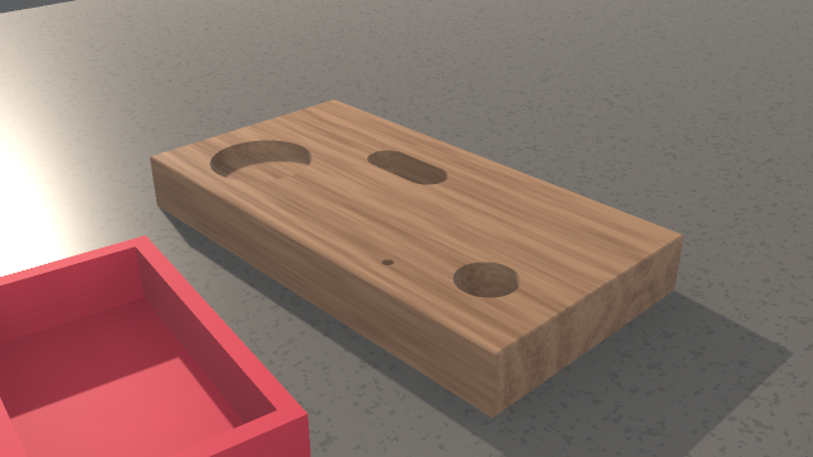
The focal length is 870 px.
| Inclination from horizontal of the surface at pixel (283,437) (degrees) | 90 |
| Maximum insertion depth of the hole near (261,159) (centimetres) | 0.6 |
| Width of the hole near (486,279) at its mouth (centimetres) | 2.2 |
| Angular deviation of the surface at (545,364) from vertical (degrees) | 0 |
